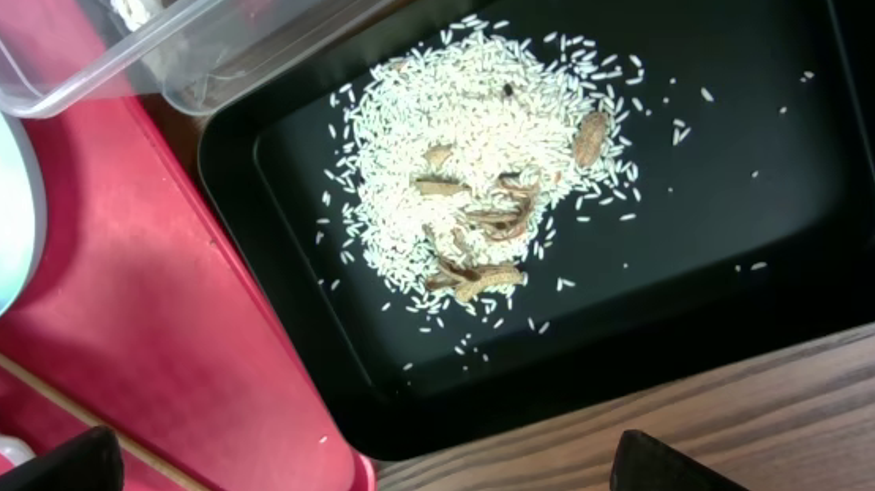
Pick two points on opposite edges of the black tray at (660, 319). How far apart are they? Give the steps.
Real span ≈ 26.3 cm
Edge pixels: (255, 273), (855, 92)
Span in pixels = √((855 − 255)² + (273 − 92)²) = 627 px
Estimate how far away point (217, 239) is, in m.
0.278
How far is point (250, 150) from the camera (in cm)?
25.6
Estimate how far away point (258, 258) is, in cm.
24.4
